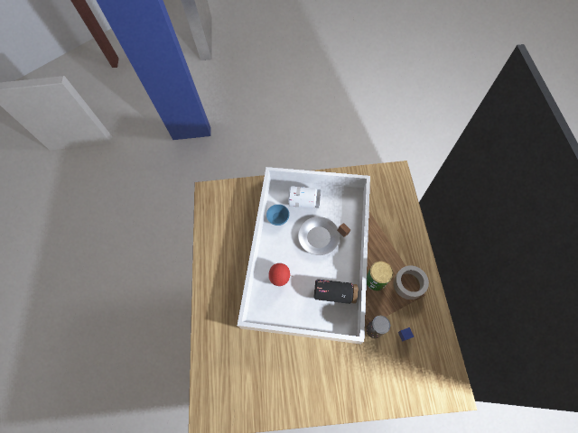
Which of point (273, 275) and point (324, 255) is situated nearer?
point (273, 275)

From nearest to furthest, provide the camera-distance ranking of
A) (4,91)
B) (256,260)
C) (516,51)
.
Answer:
(516,51) → (256,260) → (4,91)

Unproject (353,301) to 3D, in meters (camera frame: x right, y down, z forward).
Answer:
(0.213, 0.282, 1.168)

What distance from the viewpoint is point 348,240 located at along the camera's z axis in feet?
4.299

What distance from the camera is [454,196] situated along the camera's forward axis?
1444mm

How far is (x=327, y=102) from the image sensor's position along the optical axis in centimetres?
243.4

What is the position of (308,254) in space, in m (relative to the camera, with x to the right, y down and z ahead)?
(0.071, 0.140, 1.293)

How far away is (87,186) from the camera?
2.230 m

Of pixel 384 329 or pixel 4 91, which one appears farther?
pixel 4 91

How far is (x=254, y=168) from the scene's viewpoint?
2.232m

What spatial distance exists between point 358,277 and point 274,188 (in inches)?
18.93

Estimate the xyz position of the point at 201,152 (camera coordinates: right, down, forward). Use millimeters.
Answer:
(-566, -414, 2300)

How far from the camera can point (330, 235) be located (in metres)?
1.317

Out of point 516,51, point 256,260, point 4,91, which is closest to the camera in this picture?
point 516,51

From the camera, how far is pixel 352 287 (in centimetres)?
117.2

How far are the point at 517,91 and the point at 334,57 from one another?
1.837m

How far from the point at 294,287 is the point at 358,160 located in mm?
1222

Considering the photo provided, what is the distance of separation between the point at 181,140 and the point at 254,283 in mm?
1451

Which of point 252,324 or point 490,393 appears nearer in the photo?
point 252,324

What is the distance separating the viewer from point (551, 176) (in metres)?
0.908

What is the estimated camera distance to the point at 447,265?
62.17 inches

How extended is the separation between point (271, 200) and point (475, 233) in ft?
2.541

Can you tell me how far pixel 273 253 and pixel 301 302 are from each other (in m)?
0.205
